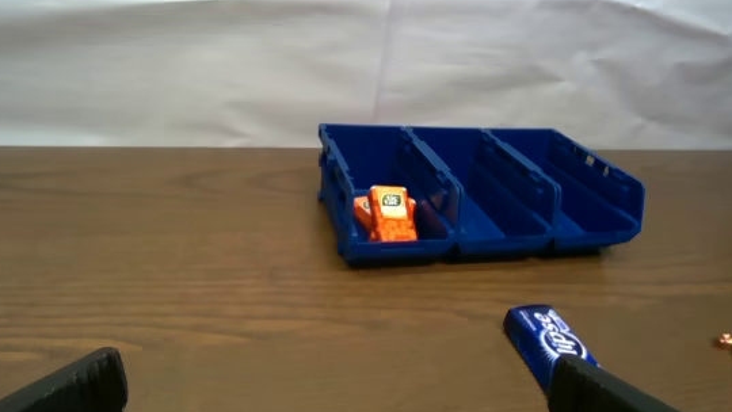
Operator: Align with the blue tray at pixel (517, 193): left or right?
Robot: right
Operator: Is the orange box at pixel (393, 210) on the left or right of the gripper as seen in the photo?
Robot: right
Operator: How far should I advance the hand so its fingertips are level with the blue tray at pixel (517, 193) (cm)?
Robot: 35.6 cm
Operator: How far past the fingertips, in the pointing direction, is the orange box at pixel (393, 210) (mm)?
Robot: 301 mm
